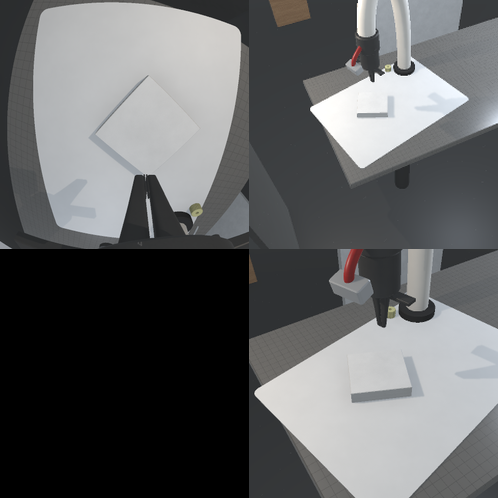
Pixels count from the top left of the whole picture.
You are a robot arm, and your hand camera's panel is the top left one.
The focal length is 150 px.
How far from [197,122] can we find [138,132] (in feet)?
0.329

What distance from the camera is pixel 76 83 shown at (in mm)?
228

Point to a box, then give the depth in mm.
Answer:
[148, 127], 213 mm

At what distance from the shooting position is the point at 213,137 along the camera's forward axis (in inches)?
9.36

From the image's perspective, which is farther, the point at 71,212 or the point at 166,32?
the point at 71,212

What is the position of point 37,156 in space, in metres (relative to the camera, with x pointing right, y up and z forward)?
(-0.177, -0.065, 0.275)

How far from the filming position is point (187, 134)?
0.698 feet

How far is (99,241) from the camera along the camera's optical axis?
343 mm

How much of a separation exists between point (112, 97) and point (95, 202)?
0.221 metres

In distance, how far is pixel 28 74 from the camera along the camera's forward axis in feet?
0.756

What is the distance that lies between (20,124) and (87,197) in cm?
20.2

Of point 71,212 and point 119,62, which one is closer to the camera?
point 119,62

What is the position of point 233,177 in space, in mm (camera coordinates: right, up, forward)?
(233, -114, 261)

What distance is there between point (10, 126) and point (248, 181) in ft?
6.884

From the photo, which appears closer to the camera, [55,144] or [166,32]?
[166,32]

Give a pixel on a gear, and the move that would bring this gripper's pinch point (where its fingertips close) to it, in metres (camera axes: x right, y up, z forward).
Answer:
(195, 209), offset (0.132, -0.140, 0.156)

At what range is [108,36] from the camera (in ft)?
0.674

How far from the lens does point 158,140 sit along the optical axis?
218 millimetres

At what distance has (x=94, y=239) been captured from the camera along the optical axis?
34.3 cm
